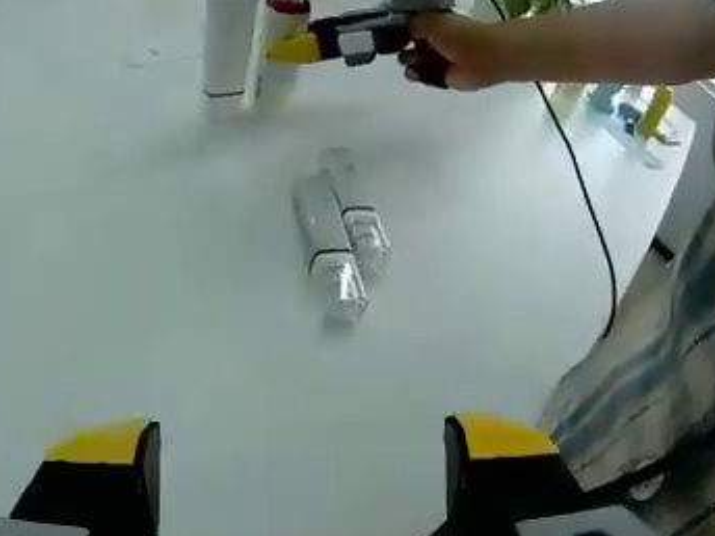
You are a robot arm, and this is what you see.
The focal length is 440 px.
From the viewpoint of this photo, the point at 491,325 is 0.323 metres away.
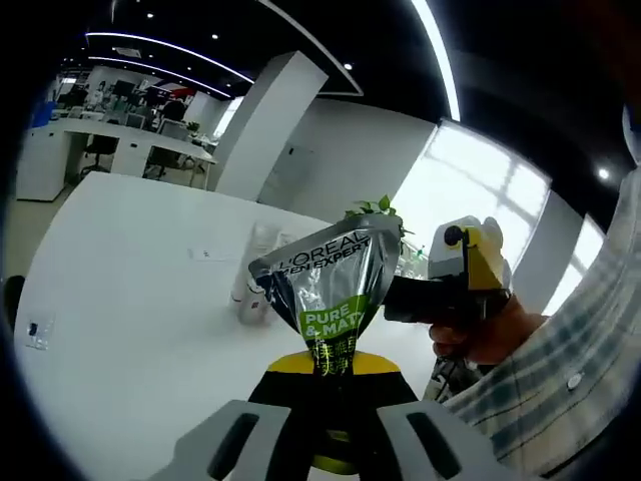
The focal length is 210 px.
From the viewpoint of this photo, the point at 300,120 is 3.374 metres away.
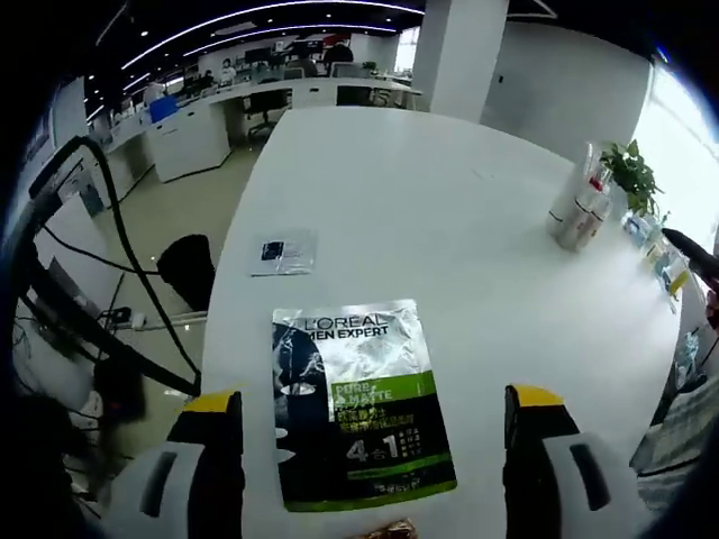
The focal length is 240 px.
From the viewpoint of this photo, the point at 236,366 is 0.152 metres away.
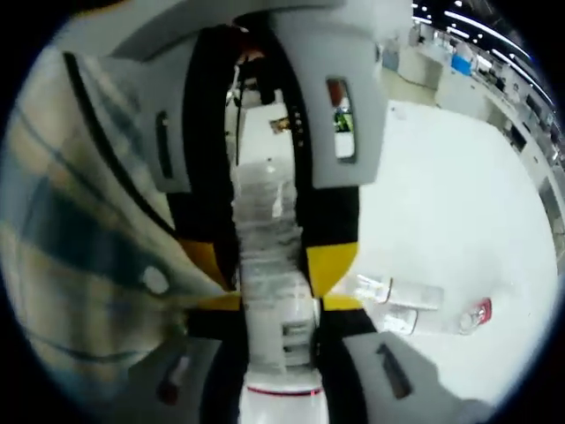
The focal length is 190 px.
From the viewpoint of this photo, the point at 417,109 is 0.370 metres away.
